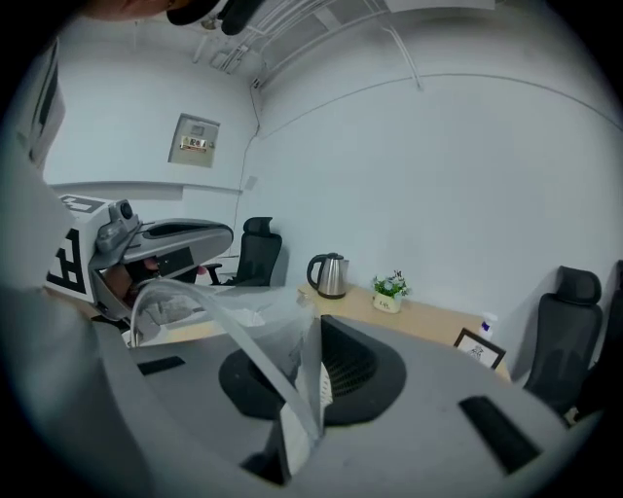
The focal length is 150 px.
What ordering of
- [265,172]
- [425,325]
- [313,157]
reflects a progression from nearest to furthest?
1. [425,325]
2. [313,157]
3. [265,172]

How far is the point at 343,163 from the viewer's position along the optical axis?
0.896 metres

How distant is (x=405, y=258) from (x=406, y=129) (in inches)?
28.91

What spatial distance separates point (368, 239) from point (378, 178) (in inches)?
14.33

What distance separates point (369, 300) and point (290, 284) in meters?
0.771

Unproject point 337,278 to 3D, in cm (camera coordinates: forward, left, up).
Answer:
(73.0, -12.0, -16.6)

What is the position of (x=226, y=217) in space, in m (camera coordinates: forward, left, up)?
(1.531, 1.002, 0.330)

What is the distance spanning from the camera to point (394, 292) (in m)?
0.571

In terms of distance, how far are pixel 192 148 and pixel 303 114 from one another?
1163 millimetres

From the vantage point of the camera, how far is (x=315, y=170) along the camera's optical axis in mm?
1037

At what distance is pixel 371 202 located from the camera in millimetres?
809

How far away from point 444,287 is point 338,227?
709 millimetres

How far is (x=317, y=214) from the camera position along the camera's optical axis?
1.056 meters

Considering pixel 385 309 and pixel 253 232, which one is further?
pixel 253 232

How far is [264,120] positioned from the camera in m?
1.423

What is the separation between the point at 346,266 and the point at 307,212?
0.555 metres

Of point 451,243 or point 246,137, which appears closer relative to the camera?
point 451,243

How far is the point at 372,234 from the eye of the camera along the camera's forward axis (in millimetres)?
821

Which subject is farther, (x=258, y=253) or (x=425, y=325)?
(x=258, y=253)

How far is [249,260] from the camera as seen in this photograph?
1.274 meters

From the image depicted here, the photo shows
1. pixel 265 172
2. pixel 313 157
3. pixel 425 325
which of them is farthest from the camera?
pixel 265 172

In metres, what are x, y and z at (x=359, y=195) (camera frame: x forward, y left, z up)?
(0.849, -0.281, 0.305)

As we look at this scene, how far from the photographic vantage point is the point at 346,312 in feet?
1.967
